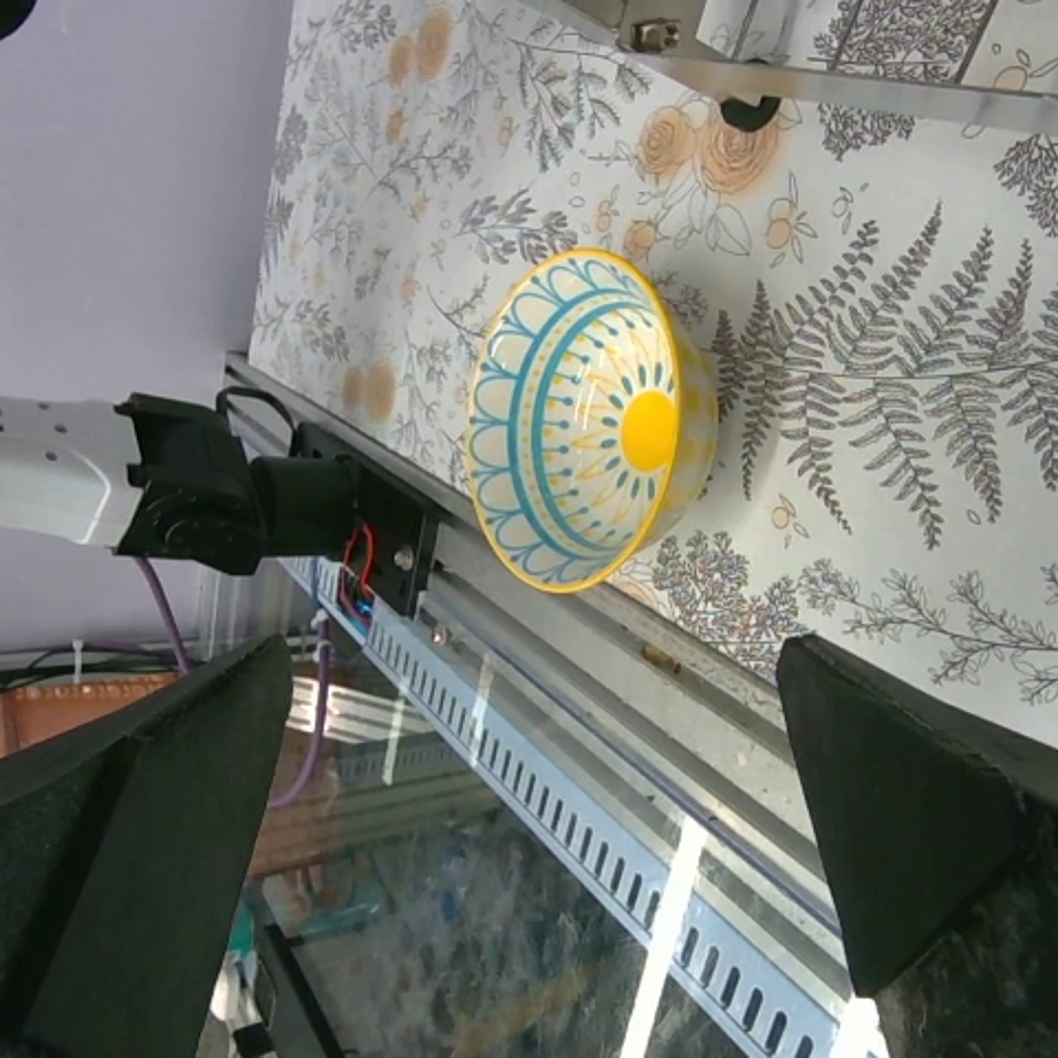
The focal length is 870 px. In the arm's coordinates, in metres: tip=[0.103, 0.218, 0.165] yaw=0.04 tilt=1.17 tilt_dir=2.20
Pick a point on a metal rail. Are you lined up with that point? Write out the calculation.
Metal rail: pixel (708, 730)
Where the gripper would land if it went straight down: (988, 602)
Offset right in the picture ~ -0.105 m
Offset up in the picture ~ -0.054 m
Picture right, in the arm's axes = (cos(yaw), sin(yaw)) = (cos(0.04), sin(0.04)) = (0.999, 0.040)
Picture up, in the arm's axes = (-sin(yaw), cos(yaw)) = (-0.040, 0.999)
Move = offset right * picture right + offset up * picture up = -0.105 * (0.999, 0.040) + (-0.054) * (-0.040, 0.999) = (-0.103, -0.058) m
Goal = tip + move = (0.103, 0.218) + (-0.103, -0.058) = (0.000, 0.160) m
Distance to move = sqrt((-0.103)**2 + (-0.058)**2) = 0.118 m
Lined up (within 0.02 m)? 0.118 >= 0.02, so no
